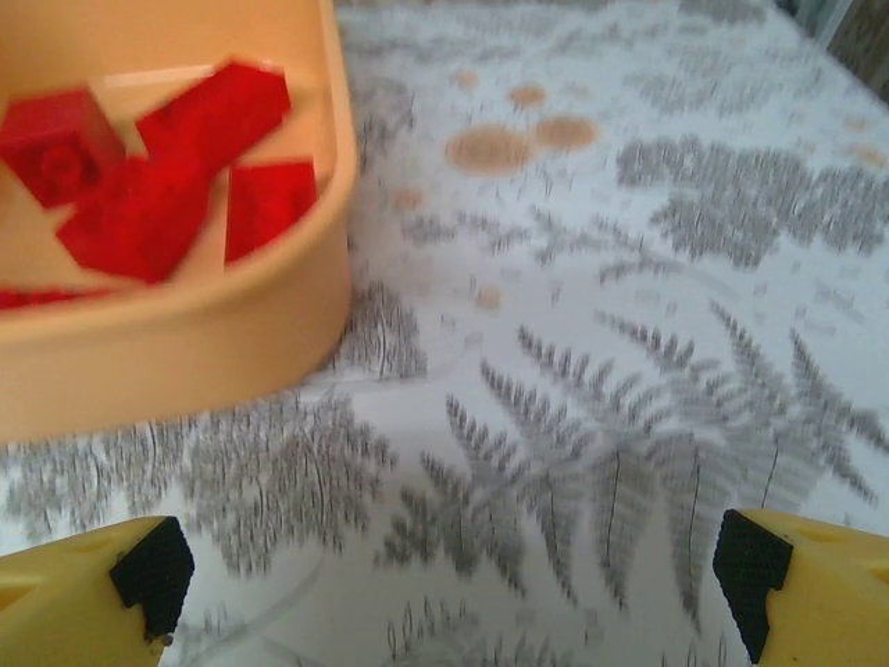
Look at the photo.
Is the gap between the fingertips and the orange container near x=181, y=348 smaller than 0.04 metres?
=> no
